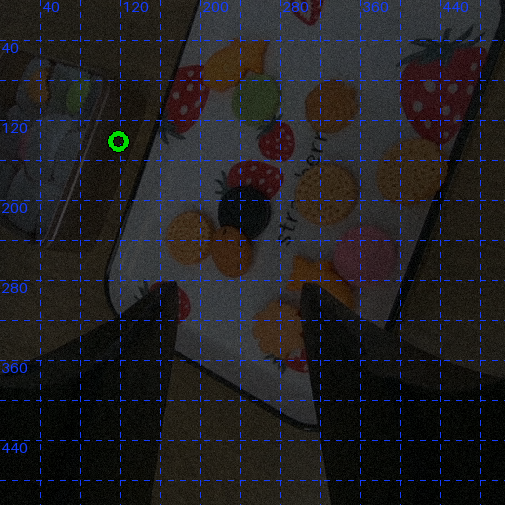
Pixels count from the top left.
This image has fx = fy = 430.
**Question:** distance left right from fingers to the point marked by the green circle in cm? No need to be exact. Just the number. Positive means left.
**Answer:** 12

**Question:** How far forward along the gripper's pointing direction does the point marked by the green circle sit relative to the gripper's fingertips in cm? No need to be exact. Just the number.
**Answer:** 26

